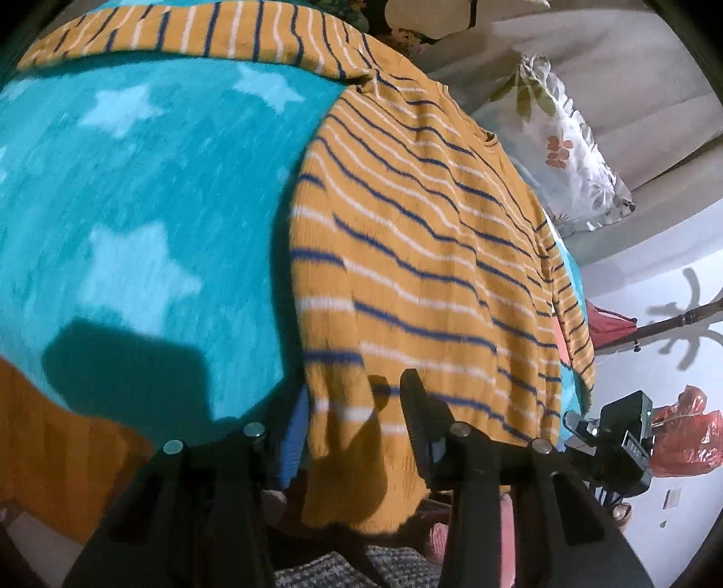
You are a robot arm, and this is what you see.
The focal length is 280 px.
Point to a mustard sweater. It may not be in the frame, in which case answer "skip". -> 429,272
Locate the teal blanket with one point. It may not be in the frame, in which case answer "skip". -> 136,190
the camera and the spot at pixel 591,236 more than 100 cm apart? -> No
